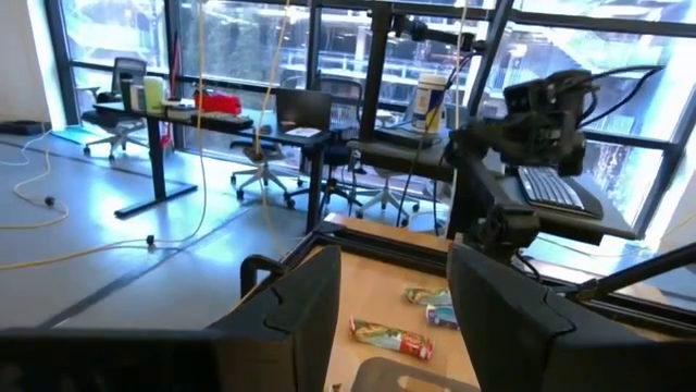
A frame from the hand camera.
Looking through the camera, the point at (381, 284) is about 2.1 ft away.
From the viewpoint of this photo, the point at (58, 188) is 9.2 ft away.
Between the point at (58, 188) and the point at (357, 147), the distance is 9.6 ft.
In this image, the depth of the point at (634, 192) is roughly 10.4 ft.
